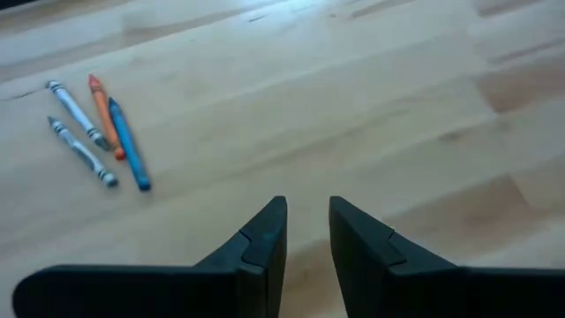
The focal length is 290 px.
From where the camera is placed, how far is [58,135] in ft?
0.79

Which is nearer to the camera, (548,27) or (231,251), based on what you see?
(231,251)

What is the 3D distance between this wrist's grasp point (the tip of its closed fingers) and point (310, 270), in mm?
106

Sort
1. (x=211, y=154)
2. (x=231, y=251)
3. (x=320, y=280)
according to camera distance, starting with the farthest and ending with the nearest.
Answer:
(x=211, y=154)
(x=320, y=280)
(x=231, y=251)

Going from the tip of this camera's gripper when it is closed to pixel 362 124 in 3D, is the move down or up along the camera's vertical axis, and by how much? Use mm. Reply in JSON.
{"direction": "up", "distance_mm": 49}

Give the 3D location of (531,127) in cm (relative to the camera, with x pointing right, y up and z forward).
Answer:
(19.9, 2.7, 22.8)

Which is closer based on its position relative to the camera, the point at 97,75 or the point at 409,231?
the point at 409,231

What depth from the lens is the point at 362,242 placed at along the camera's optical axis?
7.0 cm

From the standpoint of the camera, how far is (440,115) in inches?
9.24

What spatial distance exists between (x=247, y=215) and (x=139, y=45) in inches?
7.66

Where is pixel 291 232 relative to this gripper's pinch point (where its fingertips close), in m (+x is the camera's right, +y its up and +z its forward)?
(-0.005, -0.033, 0.098)

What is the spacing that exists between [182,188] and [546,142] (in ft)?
0.94

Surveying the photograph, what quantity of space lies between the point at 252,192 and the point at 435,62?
19.6cm

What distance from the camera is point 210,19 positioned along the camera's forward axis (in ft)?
0.91

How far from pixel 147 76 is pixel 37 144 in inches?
4.19

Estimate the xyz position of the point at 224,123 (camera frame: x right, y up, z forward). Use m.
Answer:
(-0.050, 0.032, 0.239)

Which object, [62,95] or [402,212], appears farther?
[62,95]

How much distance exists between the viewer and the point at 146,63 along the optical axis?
0.26 meters

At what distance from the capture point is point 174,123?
0.788ft

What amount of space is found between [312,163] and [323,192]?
24mm

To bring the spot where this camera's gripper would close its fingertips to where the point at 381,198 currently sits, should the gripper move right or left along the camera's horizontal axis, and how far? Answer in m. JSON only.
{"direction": "right", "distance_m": 0.063}

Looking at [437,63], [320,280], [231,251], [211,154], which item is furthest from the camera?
[437,63]

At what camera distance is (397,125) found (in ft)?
0.76

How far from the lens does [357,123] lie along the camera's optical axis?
0.23 metres

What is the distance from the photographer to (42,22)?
0.28 meters

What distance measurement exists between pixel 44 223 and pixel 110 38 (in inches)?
6.93

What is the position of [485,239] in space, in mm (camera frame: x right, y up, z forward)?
(143, -56, 201)
